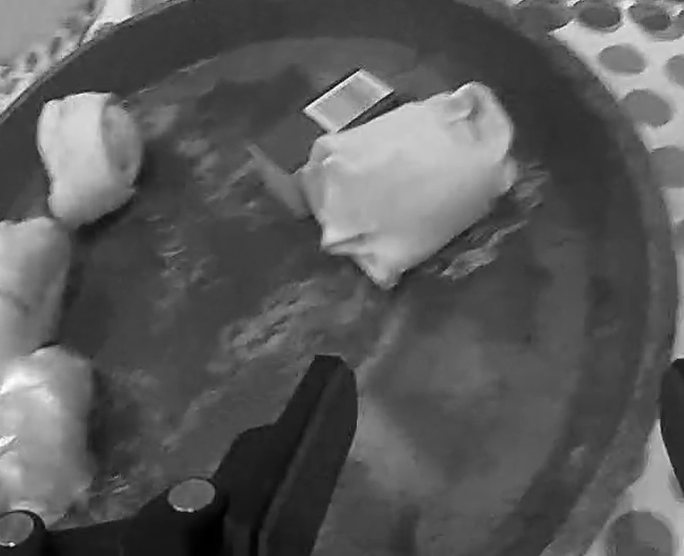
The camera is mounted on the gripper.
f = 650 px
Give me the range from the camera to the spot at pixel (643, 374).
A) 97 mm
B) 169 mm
B
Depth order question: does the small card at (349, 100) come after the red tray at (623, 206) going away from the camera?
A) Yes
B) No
A
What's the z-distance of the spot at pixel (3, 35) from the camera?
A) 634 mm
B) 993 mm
A
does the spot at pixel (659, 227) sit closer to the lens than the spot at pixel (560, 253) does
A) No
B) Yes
B
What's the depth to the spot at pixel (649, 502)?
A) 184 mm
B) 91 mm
A
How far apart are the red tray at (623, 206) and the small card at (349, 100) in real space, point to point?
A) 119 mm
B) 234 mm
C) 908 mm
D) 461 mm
A
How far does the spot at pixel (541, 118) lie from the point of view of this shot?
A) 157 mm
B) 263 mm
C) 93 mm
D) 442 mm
B
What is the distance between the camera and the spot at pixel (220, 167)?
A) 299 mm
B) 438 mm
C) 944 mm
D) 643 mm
A
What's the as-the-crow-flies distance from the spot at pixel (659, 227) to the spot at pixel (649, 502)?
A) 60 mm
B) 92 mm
B
